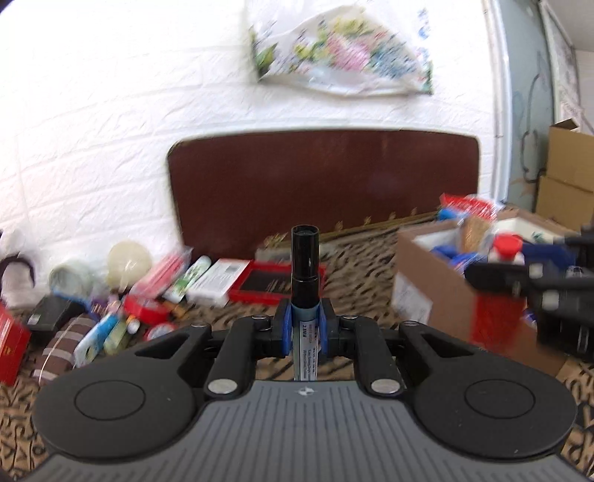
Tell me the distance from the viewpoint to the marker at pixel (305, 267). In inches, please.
around 4.5 in
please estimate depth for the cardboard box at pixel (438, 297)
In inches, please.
around 10.2 in
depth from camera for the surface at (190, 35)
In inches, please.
around 15.5 in
